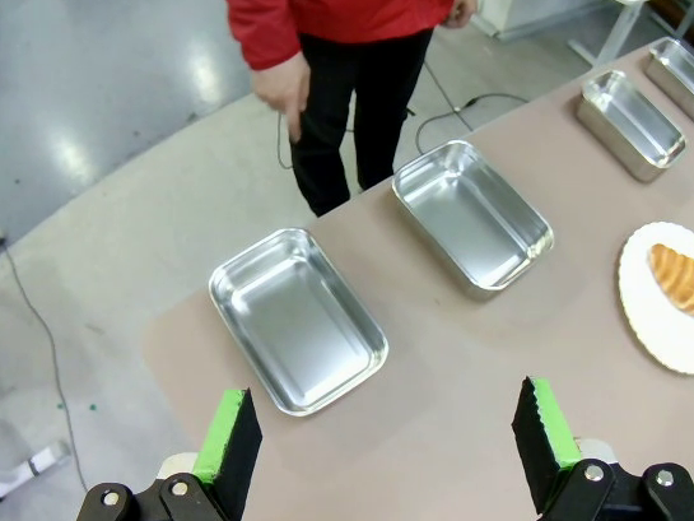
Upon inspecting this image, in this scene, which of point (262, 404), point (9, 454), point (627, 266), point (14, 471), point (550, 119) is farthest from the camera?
point (9, 454)

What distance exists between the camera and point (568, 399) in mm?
477

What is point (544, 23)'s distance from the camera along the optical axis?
2.066m

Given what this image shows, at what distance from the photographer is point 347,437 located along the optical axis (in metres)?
0.465

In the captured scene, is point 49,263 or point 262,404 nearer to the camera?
point 262,404

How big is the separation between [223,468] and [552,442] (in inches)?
3.24

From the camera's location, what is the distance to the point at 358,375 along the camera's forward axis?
48.7cm

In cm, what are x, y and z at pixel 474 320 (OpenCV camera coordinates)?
(14.8, 6.9, 52.0)

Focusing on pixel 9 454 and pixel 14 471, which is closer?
pixel 14 471

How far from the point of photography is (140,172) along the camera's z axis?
5.599 ft

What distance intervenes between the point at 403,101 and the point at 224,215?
2.564 feet

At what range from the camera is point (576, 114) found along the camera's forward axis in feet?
2.162

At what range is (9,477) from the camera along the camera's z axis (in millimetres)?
1135

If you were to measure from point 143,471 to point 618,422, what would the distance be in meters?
1.319

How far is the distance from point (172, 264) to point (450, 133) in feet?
3.809

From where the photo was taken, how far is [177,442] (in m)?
1.282

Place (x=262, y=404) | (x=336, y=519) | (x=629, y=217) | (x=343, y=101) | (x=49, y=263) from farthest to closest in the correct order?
(x=49, y=263) > (x=343, y=101) > (x=629, y=217) > (x=262, y=404) > (x=336, y=519)

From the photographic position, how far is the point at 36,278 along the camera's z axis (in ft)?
4.964

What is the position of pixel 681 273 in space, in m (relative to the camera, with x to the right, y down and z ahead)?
(0.444, 0.014, 0.501)

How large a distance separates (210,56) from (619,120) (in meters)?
1.869

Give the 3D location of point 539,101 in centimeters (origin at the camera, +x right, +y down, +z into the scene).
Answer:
(30.5, -25.7, 66.7)

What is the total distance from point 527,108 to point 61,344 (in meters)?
1.585

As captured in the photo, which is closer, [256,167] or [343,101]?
[343,101]
